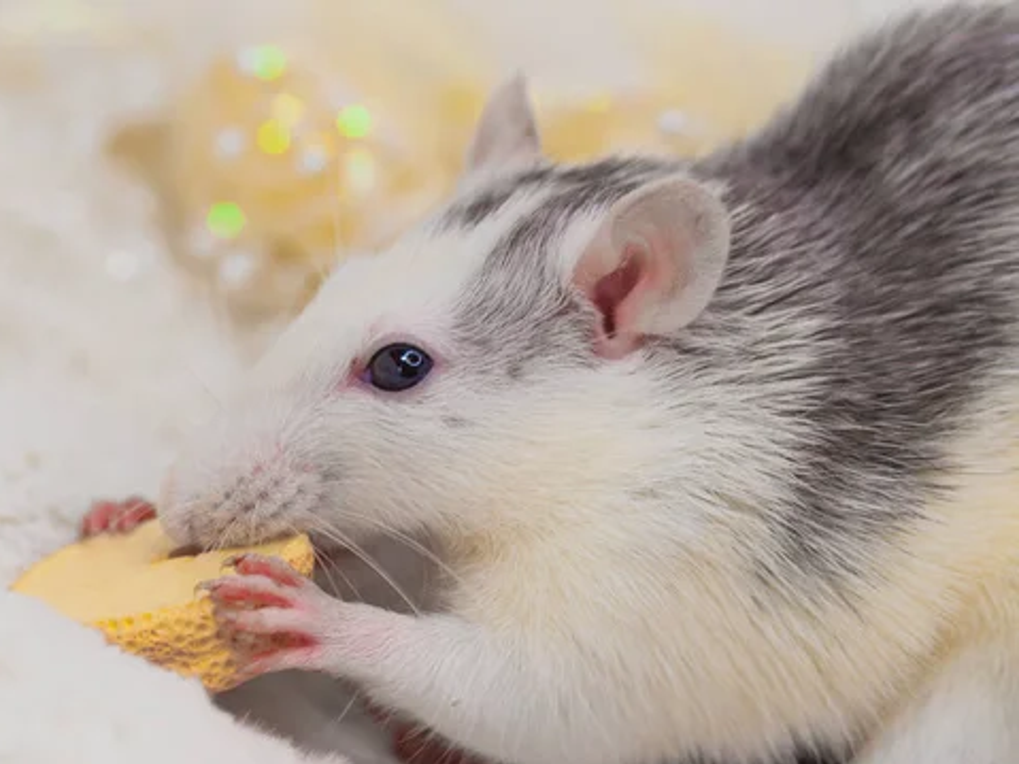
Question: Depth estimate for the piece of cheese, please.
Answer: approx. 6.5 in

